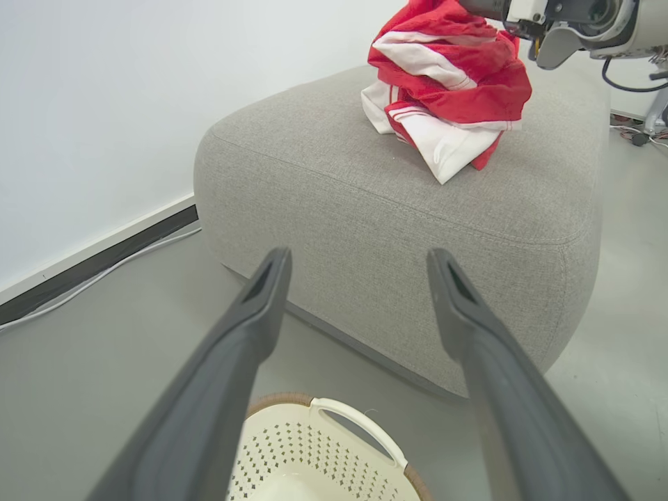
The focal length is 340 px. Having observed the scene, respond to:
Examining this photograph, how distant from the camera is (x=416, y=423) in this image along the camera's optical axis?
49.0 cm

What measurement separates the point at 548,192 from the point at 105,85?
67.9cm

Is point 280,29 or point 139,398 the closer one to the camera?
point 139,398

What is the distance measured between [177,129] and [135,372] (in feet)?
1.532

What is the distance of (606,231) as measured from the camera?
849mm

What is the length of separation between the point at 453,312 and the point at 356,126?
380mm

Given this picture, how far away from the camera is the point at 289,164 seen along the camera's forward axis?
40.5cm

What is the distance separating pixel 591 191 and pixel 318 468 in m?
0.465

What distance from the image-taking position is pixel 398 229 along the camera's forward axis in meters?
0.342

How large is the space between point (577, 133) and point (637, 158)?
3.815 feet

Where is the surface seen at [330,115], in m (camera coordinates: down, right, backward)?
(-0.184, -0.002, -0.449)

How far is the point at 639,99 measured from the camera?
1.431 metres

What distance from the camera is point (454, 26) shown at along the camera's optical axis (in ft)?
0.983

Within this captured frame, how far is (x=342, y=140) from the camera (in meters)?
0.404

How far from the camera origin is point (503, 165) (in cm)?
35.6

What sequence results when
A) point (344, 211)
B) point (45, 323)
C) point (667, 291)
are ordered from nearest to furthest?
point (344, 211) → point (45, 323) → point (667, 291)

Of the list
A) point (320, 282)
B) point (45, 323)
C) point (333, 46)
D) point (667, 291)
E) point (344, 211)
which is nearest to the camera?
point (344, 211)

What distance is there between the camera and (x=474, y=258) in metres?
0.313

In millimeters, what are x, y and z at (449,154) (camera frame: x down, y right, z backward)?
(-96, 116, -326)

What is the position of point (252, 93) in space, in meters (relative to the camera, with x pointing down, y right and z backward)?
(-0.374, -0.191, -0.792)

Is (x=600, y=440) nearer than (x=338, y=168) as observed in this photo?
No

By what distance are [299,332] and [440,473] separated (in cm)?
29.5
